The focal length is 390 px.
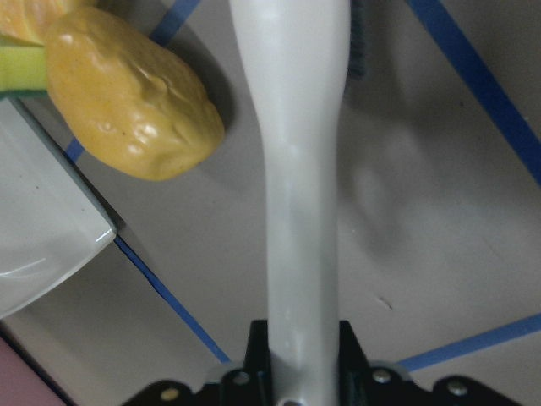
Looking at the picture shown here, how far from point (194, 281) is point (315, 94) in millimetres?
189

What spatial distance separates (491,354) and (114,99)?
0.234 meters

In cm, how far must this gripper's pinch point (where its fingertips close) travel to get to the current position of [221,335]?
13.9

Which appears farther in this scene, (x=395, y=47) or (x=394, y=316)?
(x=394, y=316)

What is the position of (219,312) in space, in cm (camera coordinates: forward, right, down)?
(27.6, -3.7, 7.7)

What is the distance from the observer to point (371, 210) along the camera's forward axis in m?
0.204

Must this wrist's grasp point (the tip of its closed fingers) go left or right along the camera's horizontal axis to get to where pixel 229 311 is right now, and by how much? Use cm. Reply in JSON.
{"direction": "left", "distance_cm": 4.1}

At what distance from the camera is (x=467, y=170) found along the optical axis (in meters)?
0.180

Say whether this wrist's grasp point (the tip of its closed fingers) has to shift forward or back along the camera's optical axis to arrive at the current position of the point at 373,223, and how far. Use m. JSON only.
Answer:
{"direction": "forward", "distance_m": 0.047}

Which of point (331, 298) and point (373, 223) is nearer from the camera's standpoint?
point (331, 298)

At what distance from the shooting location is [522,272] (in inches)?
7.47

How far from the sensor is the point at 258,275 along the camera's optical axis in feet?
0.819

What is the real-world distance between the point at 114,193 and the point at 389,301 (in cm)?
18.7

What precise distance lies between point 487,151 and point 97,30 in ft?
0.585

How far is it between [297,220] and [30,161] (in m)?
0.234

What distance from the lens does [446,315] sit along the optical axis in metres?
0.214

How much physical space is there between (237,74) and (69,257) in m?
0.199

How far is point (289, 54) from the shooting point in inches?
4.51

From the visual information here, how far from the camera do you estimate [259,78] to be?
12.0 cm

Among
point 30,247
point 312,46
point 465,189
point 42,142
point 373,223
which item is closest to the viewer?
point 312,46

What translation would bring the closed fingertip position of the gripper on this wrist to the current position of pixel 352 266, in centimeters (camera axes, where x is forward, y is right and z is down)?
(6.2, 3.4, -2.2)

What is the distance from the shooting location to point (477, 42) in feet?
0.519

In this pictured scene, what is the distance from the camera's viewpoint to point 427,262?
0.205 m

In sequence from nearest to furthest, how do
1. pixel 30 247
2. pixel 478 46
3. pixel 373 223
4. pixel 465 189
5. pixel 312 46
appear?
1. pixel 312 46
2. pixel 478 46
3. pixel 465 189
4. pixel 373 223
5. pixel 30 247

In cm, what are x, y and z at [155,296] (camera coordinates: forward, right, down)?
(29.2, -8.7, 6.9)

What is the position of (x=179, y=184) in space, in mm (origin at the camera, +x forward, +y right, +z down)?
(241, -57, -11)

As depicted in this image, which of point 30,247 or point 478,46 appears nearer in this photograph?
point 478,46
